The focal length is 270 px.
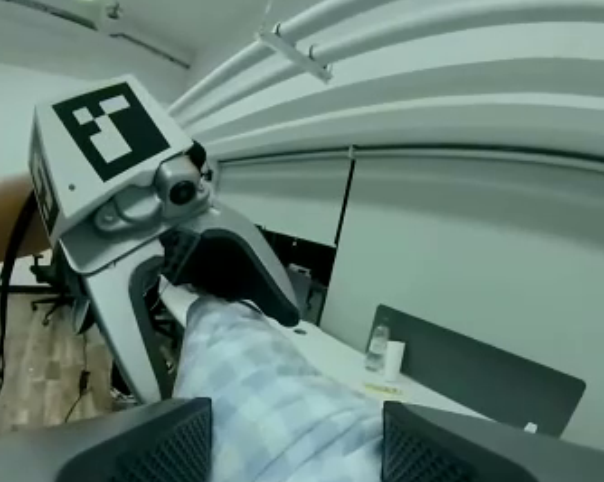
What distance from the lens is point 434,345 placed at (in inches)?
35.06

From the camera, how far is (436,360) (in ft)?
2.88

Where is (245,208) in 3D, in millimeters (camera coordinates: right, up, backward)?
(-499, 292, -2381)

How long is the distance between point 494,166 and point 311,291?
1.22m

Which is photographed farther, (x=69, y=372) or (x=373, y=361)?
(x=69, y=372)

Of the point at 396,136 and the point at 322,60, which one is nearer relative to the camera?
the point at 322,60

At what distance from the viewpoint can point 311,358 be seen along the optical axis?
997 mm

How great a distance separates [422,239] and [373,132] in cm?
57.9

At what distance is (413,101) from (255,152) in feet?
4.40

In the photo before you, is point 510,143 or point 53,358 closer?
point 510,143

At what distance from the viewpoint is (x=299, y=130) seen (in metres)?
1.68

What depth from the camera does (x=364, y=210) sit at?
4.985 feet

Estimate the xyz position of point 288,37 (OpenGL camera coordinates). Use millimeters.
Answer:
(-50, 836, -996)

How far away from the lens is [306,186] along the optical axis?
1.87 metres

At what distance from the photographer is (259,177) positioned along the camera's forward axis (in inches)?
89.49

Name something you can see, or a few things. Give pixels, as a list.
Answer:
- shirt (275, 479)

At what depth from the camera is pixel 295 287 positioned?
56.49 inches

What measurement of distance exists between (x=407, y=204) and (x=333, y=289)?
2.122 feet
